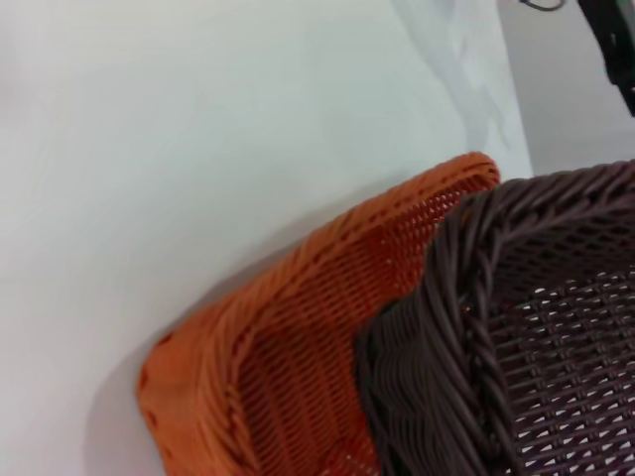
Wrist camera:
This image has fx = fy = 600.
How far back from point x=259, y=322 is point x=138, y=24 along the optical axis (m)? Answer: 0.063 metres
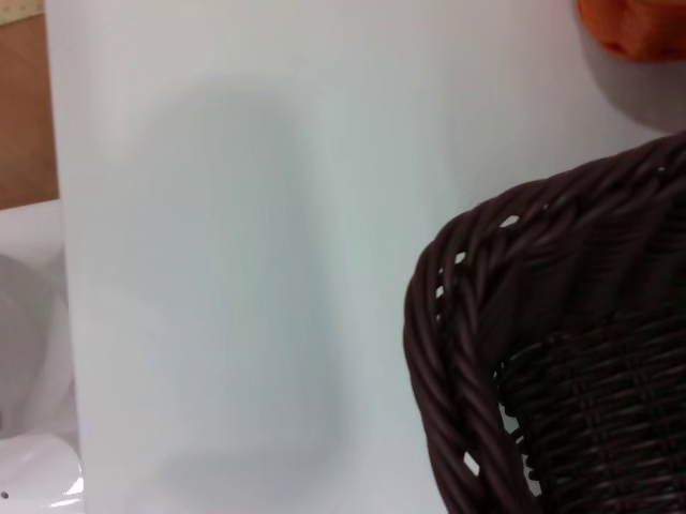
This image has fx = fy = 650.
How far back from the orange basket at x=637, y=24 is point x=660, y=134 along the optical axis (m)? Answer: 0.041 metres
